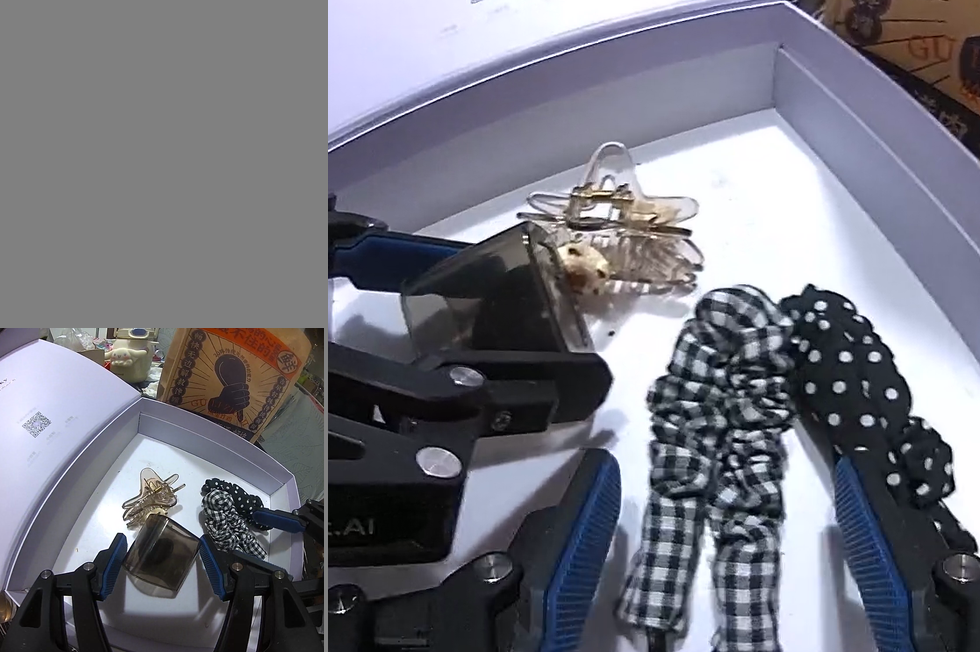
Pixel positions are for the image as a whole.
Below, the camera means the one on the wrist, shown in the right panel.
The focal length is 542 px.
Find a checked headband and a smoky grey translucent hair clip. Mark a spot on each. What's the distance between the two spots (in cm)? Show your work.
Checked headband: at (731, 405), depth: about 13.2 cm
Smoky grey translucent hair clip: at (503, 291), depth: about 13.3 cm
Gap across the image: about 6.6 cm
Depth gap = 13.3 - 13.2 = 0.1 cm
Distance = sqrt(gap across the image^2 + depth gap^2) = sqrt(6.6^2 + 0.1^2) = 6.6 cm
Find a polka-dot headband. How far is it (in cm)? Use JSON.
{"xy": [862, 370], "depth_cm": 13.9}
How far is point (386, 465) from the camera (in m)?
0.064
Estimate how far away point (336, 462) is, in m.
0.058
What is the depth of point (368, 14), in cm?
15.6
